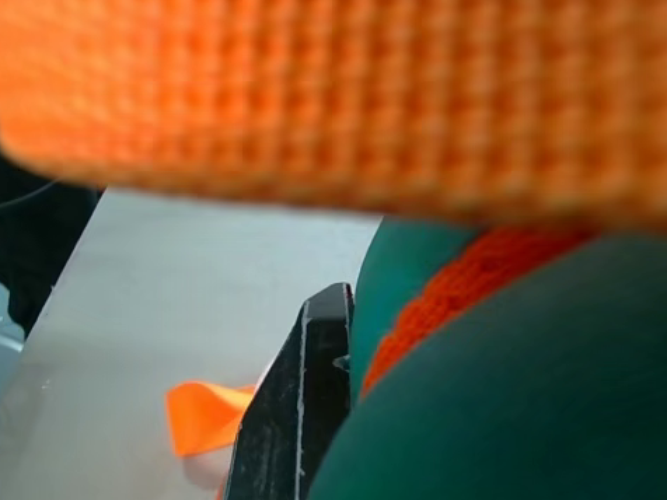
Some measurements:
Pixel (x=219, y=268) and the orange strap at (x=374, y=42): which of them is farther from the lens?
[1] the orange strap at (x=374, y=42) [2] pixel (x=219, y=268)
2
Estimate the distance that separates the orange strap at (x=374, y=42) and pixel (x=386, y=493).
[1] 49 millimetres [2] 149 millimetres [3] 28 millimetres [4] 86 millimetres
1
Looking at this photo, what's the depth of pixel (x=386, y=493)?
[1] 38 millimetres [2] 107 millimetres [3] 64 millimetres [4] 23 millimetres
3
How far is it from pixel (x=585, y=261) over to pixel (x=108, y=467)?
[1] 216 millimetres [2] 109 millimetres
1
